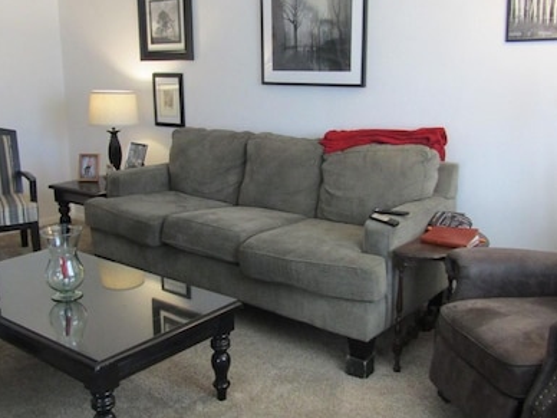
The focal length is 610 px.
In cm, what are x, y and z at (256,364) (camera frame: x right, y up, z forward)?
(-11, -73, 289)

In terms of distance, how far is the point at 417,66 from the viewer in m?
3.49

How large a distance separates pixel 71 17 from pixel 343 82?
2.71 metres

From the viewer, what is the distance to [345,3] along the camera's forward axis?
3647 mm

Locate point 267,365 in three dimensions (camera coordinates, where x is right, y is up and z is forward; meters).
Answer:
(-0.05, -0.73, 2.88)

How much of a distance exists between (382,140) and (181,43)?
1827mm

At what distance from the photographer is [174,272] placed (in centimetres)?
356

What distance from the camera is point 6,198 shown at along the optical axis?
170 inches

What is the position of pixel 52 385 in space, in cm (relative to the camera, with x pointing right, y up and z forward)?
(-100, -78, 266)

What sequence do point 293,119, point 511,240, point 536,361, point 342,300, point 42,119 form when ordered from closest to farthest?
1. point 536,361
2. point 342,300
3. point 511,240
4. point 293,119
5. point 42,119

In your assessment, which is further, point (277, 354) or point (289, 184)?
point (289, 184)

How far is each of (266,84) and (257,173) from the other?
2.24ft

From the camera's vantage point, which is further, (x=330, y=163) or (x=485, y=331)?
(x=330, y=163)

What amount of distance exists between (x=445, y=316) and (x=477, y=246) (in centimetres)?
54

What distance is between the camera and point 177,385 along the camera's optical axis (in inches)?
105

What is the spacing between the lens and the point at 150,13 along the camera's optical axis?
15.0 ft

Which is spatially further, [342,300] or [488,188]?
[488,188]

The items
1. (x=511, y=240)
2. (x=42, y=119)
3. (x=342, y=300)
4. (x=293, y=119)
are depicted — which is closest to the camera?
(x=342, y=300)

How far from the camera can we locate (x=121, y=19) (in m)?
4.80

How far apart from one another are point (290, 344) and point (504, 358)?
4.14 feet

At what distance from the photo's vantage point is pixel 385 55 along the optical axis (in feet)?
11.8

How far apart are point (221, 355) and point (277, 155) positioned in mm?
1570

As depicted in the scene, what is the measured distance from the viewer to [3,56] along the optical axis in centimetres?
483
